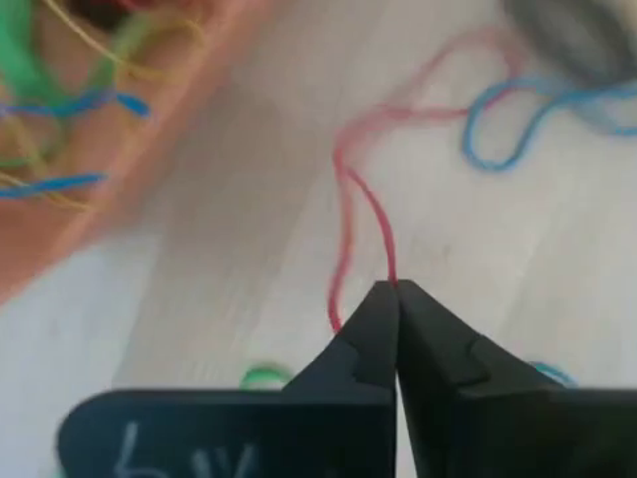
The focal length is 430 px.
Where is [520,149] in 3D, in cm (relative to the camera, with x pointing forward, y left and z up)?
(16.4, -7.9, 3.5)

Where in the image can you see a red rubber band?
(365, 199)

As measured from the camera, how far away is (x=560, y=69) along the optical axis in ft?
0.523

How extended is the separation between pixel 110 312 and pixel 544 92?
0.194 meters

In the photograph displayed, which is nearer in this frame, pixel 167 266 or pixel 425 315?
pixel 425 315

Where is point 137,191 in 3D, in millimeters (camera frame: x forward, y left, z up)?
(174, 71, 19)

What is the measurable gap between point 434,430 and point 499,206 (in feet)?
0.400

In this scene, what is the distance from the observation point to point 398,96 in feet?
0.539

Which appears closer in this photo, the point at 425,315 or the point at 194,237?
the point at 425,315

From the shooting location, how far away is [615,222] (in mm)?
165

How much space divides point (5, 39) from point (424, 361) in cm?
18.6

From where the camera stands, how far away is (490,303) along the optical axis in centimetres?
17.1

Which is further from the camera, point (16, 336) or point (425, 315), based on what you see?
point (16, 336)

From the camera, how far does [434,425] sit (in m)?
0.066

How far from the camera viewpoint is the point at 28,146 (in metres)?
0.169

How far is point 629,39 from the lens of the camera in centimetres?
14.2

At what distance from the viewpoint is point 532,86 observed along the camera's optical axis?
0.528ft

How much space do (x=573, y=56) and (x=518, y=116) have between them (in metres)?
0.029
